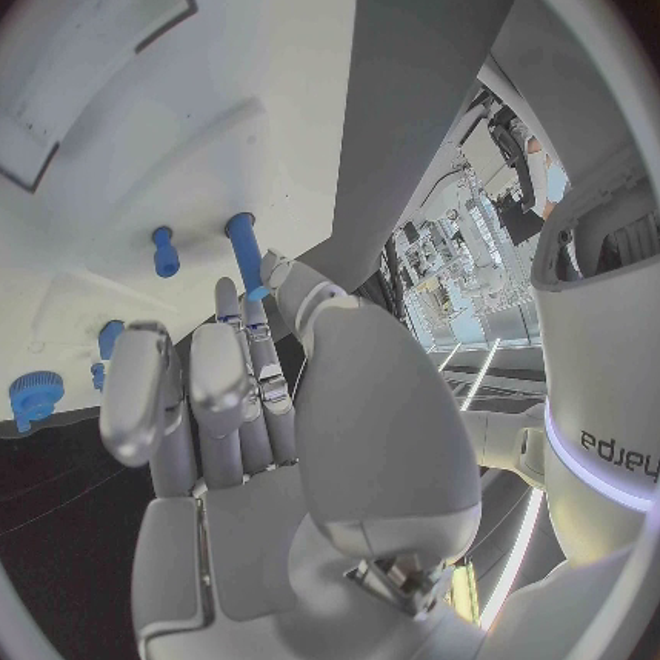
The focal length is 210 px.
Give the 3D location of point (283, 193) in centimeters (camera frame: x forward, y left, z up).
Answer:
(13.6, 3.2, 8.0)

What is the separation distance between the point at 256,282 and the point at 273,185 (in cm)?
5.5

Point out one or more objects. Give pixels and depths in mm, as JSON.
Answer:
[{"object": "blue peg", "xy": [243, 253], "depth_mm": 117}]

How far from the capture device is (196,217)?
0.327 feet

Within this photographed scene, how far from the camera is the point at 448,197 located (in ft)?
8.084

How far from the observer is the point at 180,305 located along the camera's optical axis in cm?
15.8

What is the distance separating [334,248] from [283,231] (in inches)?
4.81

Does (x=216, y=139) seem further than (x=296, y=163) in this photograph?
No

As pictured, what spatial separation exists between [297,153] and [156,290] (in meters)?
0.126

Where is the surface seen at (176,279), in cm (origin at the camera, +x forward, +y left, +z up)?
(12.6, 11.4, 3.2)

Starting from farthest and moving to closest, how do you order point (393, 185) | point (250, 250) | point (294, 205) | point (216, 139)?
1. point (393, 185)
2. point (294, 205)
3. point (250, 250)
4. point (216, 139)

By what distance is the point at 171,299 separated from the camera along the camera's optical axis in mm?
140

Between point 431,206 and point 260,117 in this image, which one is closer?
point 260,117

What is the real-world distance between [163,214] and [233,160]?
0.044 m

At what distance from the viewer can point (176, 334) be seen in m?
0.196

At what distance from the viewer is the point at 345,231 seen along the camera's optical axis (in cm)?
26.0

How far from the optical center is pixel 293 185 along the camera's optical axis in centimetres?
13.5

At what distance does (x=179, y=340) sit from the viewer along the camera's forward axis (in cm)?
21.4
